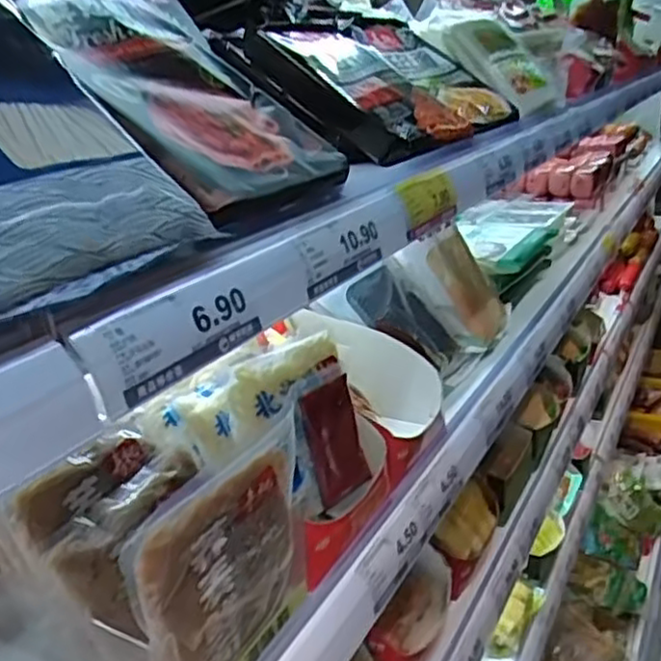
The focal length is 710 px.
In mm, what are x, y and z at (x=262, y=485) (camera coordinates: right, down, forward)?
(-36, 83, 381)

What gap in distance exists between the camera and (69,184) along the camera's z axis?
0.269 m

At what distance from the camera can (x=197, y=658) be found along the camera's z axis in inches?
14.36

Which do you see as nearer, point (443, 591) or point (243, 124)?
point (243, 124)

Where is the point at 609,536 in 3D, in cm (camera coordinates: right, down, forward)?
(62.4, 46.1, 158.0)

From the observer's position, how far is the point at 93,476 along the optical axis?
1.314 feet

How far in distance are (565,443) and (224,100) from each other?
0.888m

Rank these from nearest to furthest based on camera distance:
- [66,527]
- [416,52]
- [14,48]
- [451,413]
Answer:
[14,48] → [66,527] → [451,413] → [416,52]

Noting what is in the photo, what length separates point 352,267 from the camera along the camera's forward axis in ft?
1.384

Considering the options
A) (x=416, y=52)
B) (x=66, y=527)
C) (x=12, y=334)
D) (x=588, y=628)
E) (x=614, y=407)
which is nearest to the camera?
(x=12, y=334)

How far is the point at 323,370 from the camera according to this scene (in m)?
0.519

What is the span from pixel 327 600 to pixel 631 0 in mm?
1423

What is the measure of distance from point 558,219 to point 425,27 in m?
0.413

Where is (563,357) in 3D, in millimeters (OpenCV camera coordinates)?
(398, 47, 1204)

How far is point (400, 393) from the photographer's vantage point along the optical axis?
0.682 m

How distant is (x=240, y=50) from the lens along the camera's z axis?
60.1cm

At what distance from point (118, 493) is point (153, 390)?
14.6 centimetres

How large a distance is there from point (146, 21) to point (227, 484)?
0.283 m

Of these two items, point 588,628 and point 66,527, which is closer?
point 66,527

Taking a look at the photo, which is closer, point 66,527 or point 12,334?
point 12,334

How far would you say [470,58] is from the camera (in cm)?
78.1

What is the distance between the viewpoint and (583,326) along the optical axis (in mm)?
1328

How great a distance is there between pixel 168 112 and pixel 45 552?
23.7 centimetres
